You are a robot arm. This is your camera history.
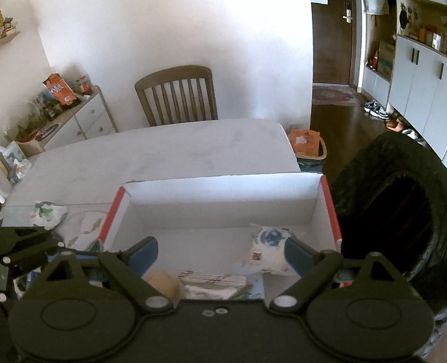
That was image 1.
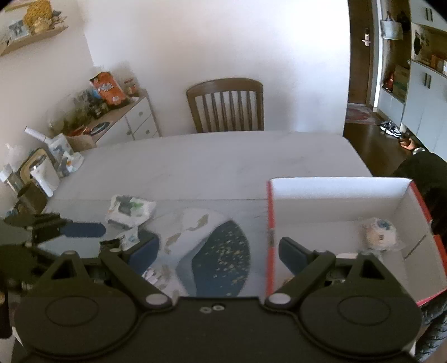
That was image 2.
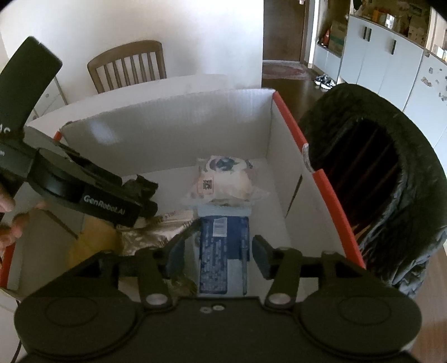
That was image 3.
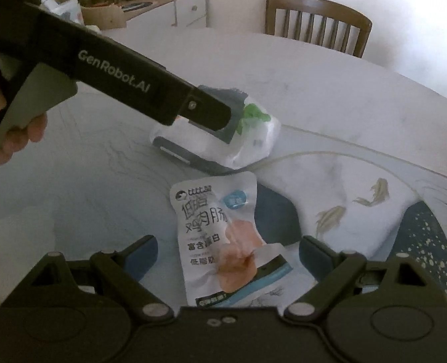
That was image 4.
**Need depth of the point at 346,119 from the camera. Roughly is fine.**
approx. 273 millimeters

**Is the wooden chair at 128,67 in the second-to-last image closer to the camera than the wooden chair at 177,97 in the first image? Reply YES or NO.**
YES

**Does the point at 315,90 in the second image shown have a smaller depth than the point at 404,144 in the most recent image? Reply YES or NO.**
NO

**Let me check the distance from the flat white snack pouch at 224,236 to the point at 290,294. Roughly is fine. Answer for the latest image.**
approx. 61 millimeters

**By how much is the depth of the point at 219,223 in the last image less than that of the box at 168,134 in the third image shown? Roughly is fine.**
70 millimeters

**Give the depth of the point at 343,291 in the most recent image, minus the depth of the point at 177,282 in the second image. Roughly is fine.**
-258 millimeters

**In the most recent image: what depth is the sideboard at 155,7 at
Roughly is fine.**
approx. 620 millimeters

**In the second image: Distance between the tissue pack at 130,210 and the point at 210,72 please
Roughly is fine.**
approx. 1003 millimeters

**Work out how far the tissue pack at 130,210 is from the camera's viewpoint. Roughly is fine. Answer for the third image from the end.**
approx. 413 millimeters

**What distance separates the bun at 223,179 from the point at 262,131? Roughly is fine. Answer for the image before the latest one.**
approx. 94 millimeters

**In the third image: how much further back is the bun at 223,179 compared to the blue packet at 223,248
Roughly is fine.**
approx. 51 millimeters

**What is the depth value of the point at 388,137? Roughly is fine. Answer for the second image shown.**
approx. 1794 millimeters

